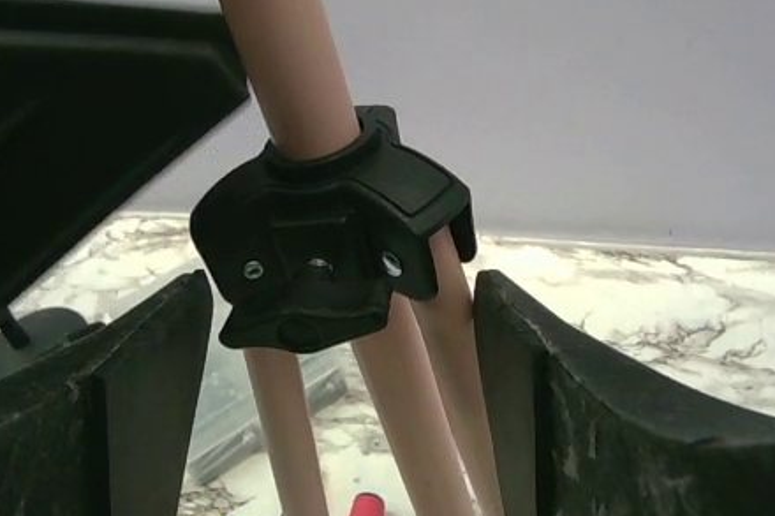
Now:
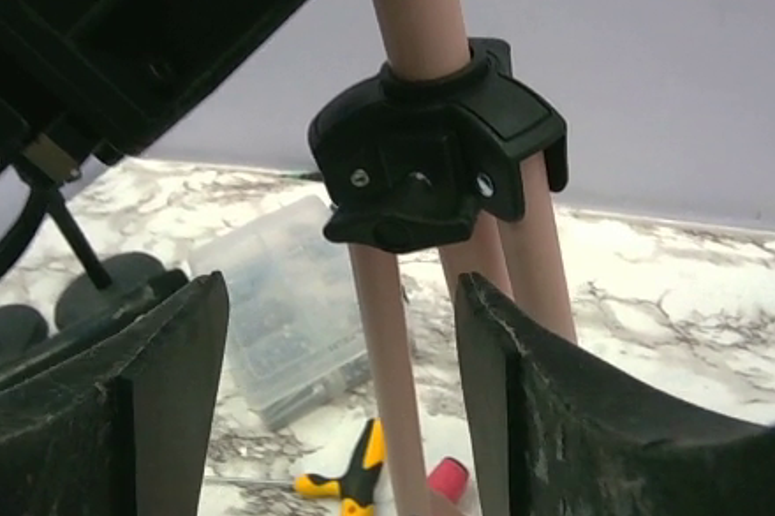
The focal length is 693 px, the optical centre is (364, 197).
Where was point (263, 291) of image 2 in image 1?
hidden
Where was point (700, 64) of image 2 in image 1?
[603, 90]
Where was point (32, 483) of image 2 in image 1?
on the gripper
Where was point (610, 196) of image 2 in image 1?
[530, 222]
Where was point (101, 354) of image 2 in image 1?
on the gripper
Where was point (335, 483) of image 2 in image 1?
out of view
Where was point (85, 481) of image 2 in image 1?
on the gripper
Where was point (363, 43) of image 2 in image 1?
hidden
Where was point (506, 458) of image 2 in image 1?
on the gripper
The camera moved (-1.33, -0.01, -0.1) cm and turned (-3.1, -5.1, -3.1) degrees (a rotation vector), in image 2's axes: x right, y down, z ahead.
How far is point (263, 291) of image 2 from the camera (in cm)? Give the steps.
Match in image 1: hidden, so can't triangulate
Depth by eye ≈ 55.8 cm
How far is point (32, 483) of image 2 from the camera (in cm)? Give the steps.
Match in image 1: it moves with the camera, so can't triangulate
Depth by eye ≈ 6.4 cm
